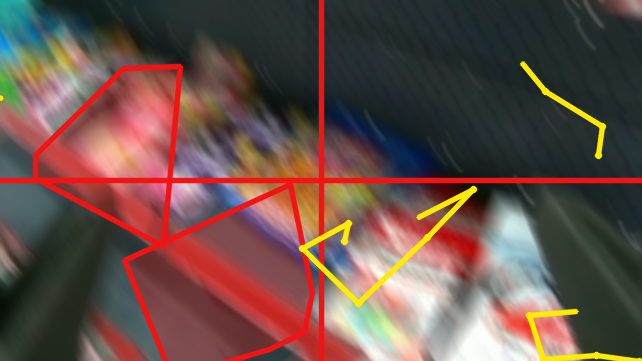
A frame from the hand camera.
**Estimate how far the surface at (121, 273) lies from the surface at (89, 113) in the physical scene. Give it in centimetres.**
37.8 cm

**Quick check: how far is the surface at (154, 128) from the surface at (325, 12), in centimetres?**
28.3 cm

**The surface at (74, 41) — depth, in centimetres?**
96.5 cm

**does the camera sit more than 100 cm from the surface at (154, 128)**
Nope

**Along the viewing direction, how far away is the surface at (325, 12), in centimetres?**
73.0 cm

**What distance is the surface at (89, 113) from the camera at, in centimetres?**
83.6 cm

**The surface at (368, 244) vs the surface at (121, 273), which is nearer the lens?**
The surface at (368, 244)

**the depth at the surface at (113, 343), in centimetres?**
98.6 cm

